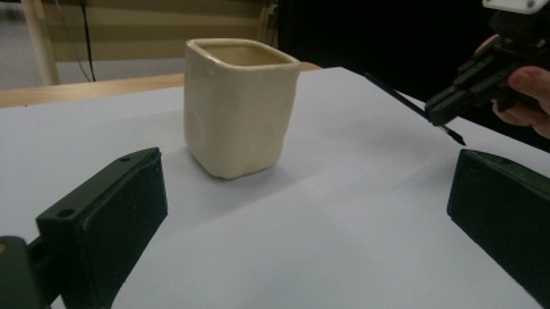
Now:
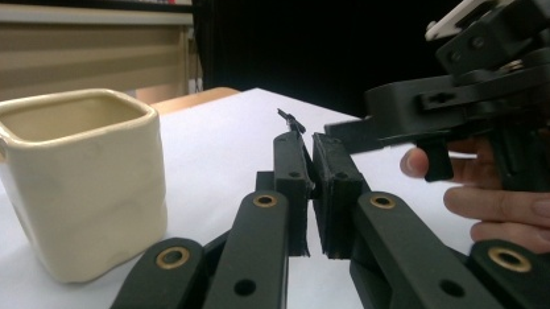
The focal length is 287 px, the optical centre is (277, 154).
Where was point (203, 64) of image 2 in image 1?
[280, 40]
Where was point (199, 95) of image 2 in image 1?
hidden
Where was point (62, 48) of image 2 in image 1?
[161, 10]
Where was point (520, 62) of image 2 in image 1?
out of view
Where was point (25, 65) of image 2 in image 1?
[131, 23]
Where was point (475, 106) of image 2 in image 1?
moved
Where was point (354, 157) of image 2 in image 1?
[432, 139]
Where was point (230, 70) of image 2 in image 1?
[305, 49]
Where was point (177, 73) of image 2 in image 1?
hidden
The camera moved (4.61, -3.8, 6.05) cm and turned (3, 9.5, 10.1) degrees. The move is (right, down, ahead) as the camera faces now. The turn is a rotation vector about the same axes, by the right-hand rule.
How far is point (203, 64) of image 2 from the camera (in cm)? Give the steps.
Same point in image 1: (280, 40)
Lens distortion: small
Without the rotation = (280, 40) rotated by (-3, -9.5, -10.1) degrees = (214, 61)
Disparity in x = 214 - 203 = 11 px
Pixels from centre = 214 - 277 = -63 px
Depth = (focal length · move right - pixels from centre · move ahead) / disparity = (287 · 4.61 - (-63) · 6.05) / 11 = (1323.07 - (-381.15)) / 11 = 1704.22 / 11 = 154.9 cm
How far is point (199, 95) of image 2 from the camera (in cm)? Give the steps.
Same point in image 1: hidden, so can't triangulate
Depth ≈ 63.0 cm
